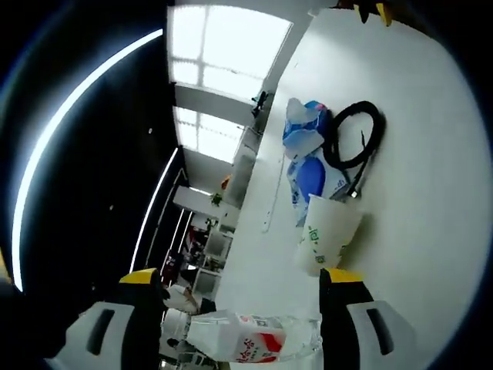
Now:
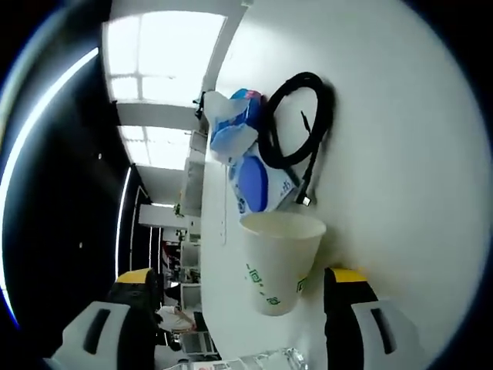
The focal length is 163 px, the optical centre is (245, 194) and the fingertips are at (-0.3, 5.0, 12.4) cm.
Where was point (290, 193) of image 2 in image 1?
[343, 188]
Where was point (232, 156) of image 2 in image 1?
[298, 154]
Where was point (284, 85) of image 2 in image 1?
[349, 107]
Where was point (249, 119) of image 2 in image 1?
[319, 127]
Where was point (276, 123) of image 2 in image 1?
[338, 135]
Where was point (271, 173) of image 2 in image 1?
[329, 172]
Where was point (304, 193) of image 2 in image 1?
[354, 188]
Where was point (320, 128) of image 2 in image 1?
[372, 145]
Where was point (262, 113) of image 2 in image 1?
[328, 125]
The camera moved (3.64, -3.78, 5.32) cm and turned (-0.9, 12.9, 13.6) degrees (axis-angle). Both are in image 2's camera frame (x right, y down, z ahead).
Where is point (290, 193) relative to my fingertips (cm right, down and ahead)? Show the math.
In image 1: (343, 188)
Lens distortion: too large to triangulate
Depth ≈ 17.2 cm
Right of the camera ≈ 5.0 cm
Down from the camera ≈ 0.0 cm
From the fingertips = (right, down, depth) − fingertips = (5.0, 0.0, 17.2) − (-0.3, 5.0, 12.4) = (5.3, -5.0, 4.8) cm
Between the fingers? no
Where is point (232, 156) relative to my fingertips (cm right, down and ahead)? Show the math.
In image 1: (298, 154)
Lens distortion: too large to triangulate
Depth ≈ 27.2 cm
Right of the camera ≈ -2.2 cm
Down from the camera ≈ -6.5 cm
From the fingertips = (right, down, depth) − fingertips = (-2.2, -6.5, 27.2) − (-0.3, 5.0, 12.4) = (-1.9, -11.5, 14.8) cm
Between the fingers? no
